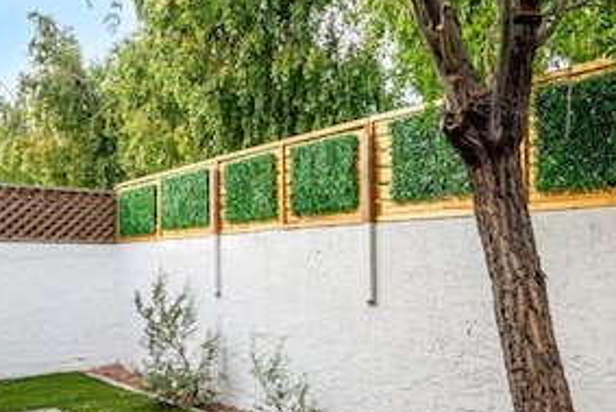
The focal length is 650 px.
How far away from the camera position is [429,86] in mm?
4900

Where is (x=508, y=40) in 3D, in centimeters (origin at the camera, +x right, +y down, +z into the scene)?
(113, -91, 361)

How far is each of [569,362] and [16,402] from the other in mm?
6995

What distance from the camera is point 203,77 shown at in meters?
11.6

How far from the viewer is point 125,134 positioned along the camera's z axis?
14728 mm

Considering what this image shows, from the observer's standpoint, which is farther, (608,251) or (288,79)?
(288,79)

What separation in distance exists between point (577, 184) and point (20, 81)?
47.4 feet

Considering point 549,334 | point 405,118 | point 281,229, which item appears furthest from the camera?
point 281,229

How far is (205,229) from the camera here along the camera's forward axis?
28.5 ft

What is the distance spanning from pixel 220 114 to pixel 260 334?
16.5 feet

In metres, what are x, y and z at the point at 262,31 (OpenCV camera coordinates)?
(-0.67, -2.79, 11.11)

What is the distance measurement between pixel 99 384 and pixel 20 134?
32.5ft

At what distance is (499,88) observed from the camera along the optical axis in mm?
3667

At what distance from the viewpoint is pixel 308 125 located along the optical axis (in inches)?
432

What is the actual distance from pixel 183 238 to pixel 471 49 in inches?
223

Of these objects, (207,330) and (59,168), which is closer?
(207,330)

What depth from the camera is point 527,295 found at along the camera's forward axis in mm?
3561

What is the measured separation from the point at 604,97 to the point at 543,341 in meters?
1.69

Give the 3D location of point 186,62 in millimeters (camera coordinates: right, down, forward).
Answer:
(-1964, -2361, 11574)

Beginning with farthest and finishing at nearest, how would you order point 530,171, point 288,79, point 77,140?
point 77,140 → point 288,79 → point 530,171

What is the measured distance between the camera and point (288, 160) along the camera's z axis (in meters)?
7.23

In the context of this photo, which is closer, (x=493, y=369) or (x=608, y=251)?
(x=608, y=251)

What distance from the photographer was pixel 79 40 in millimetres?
16383
